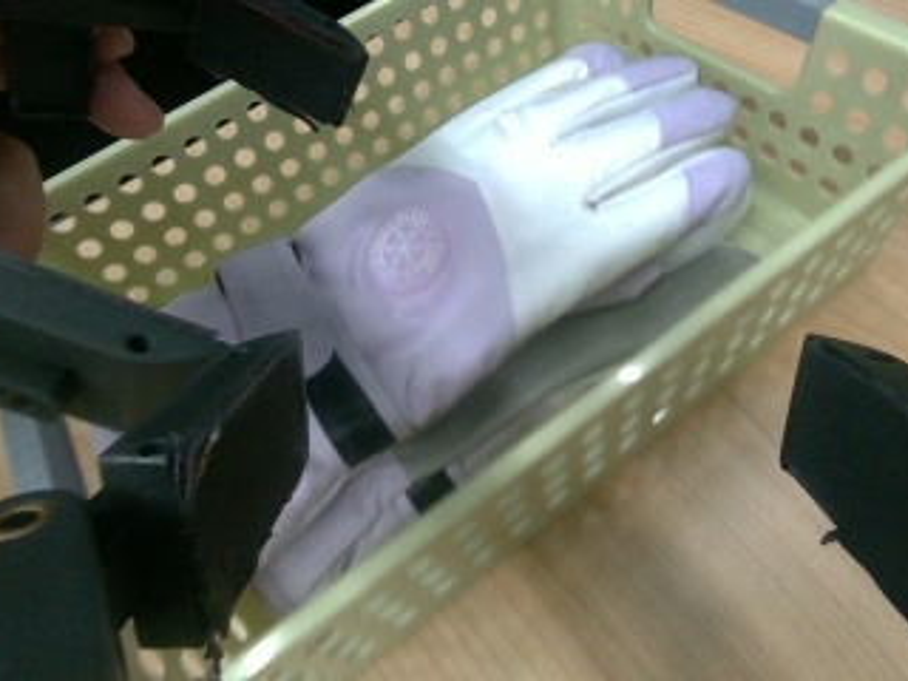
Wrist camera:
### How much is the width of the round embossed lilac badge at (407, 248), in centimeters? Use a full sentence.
The width of the round embossed lilac badge at (407, 248) is 2.6 centimeters.

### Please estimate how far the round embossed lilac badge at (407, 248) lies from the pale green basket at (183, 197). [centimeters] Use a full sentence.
The direct distance between the round embossed lilac badge at (407, 248) and the pale green basket at (183, 197) works out to 12.1 centimeters.

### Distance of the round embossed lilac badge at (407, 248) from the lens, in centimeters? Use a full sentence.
The z-distance from the camera to the round embossed lilac badge at (407, 248) is 20.5 centimeters.

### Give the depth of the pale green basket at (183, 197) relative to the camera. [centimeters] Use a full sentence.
Relative to the camera, the pale green basket at (183, 197) sits at a depth of 26.2 centimeters.

